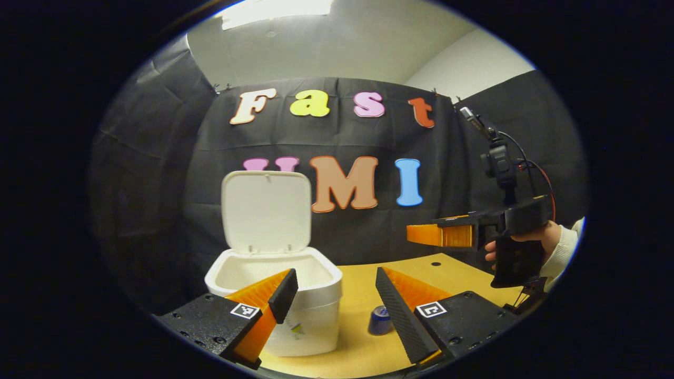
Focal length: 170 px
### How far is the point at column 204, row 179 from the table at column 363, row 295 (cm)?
Approximately 101.5 centimeters.

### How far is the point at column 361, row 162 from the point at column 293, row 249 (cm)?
Approximately 59.6 centimeters.

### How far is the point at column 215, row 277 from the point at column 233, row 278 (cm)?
Approximately 7.9 centimeters.

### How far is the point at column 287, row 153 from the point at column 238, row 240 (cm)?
Approximately 58.9 centimeters.

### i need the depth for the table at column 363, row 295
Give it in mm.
Approximately 498 millimeters.

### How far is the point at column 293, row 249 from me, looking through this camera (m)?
Approximately 0.340 meters.

